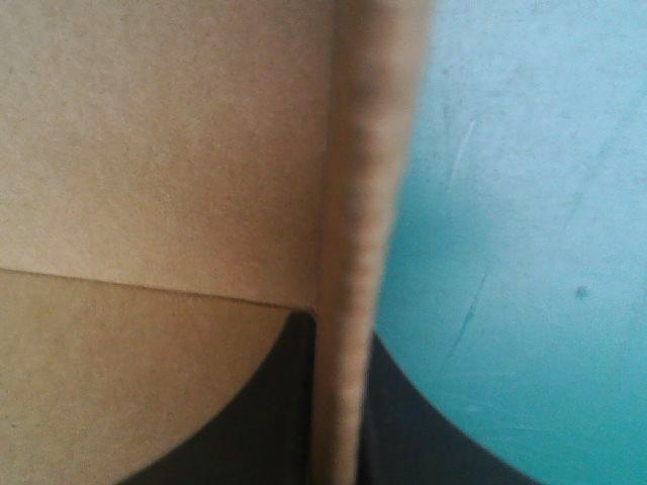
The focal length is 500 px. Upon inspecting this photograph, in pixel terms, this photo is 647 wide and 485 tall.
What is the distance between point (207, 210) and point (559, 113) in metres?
0.120

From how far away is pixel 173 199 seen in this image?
0.568ft

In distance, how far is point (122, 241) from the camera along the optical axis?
177 millimetres

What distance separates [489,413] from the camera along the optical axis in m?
0.182

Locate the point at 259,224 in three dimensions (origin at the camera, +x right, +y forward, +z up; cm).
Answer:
(-2.2, 17.7, -0.2)

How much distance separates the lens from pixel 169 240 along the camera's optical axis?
0.583ft

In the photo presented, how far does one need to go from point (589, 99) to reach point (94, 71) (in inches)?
6.15

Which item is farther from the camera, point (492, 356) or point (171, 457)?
point (492, 356)

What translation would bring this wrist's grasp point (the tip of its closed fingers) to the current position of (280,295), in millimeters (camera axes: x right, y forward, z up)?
(-17, 62, 4)

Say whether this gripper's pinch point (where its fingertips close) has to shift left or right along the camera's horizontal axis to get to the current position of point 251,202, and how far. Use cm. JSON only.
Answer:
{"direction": "left", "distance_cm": 2.6}

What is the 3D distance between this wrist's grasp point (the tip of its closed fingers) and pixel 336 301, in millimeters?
60

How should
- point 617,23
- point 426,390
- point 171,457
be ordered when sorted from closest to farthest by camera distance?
1. point 171,457
2. point 617,23
3. point 426,390

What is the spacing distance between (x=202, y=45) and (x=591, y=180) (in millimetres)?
131

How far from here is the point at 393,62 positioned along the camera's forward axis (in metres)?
0.162

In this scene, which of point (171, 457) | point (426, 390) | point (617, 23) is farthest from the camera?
point (426, 390)

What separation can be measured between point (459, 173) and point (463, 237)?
0.022 m

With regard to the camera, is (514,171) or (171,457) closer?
(171,457)

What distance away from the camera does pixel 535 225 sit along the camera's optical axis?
0.545 ft

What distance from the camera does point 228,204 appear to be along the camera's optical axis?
6.87 inches

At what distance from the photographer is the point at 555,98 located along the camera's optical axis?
157 millimetres

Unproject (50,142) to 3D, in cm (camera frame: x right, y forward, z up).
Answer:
(-9.1, 16.8, 2.5)

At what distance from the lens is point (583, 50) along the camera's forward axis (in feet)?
0.503

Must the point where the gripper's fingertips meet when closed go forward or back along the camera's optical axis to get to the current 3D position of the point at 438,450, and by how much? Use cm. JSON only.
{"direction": "back", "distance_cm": 5.5}

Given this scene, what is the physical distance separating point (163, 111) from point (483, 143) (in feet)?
0.346

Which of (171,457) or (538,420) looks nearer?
(171,457)

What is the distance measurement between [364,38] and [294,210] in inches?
2.42

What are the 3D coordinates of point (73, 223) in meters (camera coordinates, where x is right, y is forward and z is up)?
(-0.087, 0.175, -0.002)
